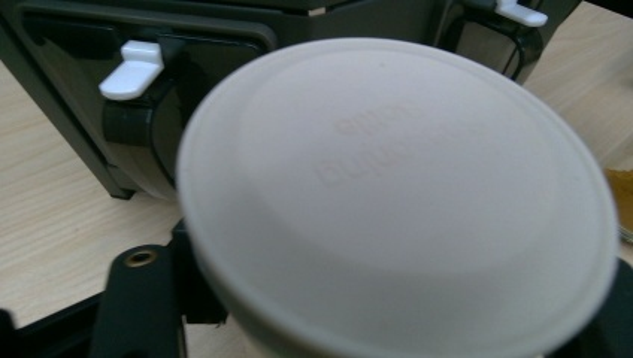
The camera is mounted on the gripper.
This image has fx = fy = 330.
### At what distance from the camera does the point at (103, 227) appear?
16.3 cm

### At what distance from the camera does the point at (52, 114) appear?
12.1 cm

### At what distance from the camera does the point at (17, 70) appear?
10.7 cm

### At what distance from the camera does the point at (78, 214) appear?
16.7 cm

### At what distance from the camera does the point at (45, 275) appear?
14.6 cm

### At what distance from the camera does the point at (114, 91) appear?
8.1 cm

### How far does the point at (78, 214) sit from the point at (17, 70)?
8.5 cm

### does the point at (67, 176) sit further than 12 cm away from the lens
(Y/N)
Y

